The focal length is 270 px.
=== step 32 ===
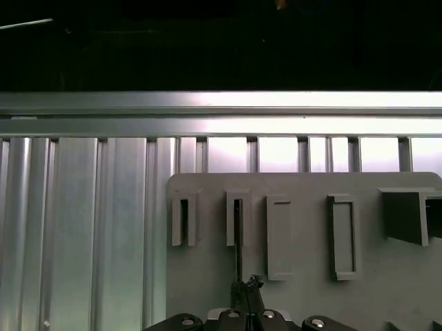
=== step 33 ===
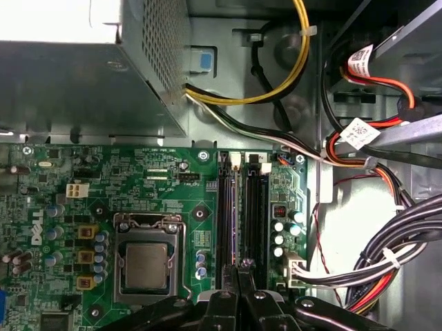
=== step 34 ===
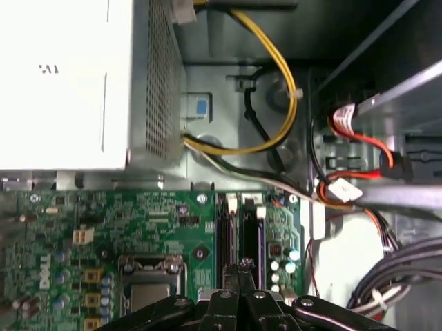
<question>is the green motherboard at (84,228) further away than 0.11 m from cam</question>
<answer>Yes</answer>
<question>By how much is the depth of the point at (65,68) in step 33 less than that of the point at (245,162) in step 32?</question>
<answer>0.129 m</answer>
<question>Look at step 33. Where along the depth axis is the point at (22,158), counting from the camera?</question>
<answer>0.206 m</answer>
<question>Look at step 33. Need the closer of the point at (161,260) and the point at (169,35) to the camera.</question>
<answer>The point at (169,35)</answer>
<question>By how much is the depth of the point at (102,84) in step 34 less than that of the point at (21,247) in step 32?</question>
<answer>0.129 m</answer>
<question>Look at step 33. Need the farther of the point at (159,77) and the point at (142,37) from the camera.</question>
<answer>The point at (159,77)</answer>
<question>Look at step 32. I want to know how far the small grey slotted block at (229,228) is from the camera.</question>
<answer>0.182 m</answer>
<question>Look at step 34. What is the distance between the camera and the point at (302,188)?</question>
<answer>0.213 m</answer>
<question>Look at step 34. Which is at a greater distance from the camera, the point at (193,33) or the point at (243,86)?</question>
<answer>The point at (243,86)</answer>
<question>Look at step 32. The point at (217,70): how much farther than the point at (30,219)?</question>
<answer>0.655 m</answer>
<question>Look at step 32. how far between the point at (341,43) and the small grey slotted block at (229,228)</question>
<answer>0.923 m</answer>
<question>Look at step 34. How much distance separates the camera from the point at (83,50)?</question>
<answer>0.080 m</answer>
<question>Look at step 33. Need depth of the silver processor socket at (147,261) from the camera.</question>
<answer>0.198 m</answer>
